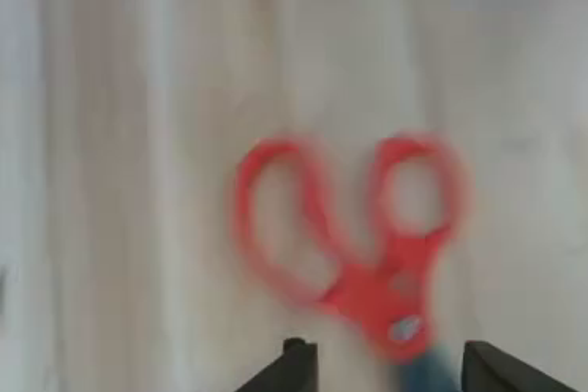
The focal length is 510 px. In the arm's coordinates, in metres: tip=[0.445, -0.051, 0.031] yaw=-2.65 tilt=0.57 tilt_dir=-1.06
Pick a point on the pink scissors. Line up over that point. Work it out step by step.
Pink scissors: pixel (375, 294)
Where the gripper would land: (390, 371)
Error right in the picture: about -0.005 m
Error up in the picture: about 0.023 m
Picture right, in the arm's axes = (cos(yaw), sin(yaw)) = (cos(-2.65), sin(-2.65)) = (-0.882, -0.472)
Picture up, in the arm's axes = (-sin(yaw), cos(yaw)) = (0.472, -0.882)
Move = error right * picture right + error up * picture up = -0.005 * (-0.882, -0.472) + 0.023 * (0.472, -0.882) = (0.015, -0.018) m
New position = tip + move = (0.445, -0.051) + (0.015, -0.018) = (0.460, -0.069) m
Distance to move = sqrt(0.015^2 + (-0.018)^2) = 0.023 m
Lined up already (within 0.02 m)? 0.023 >= 0.02, so no
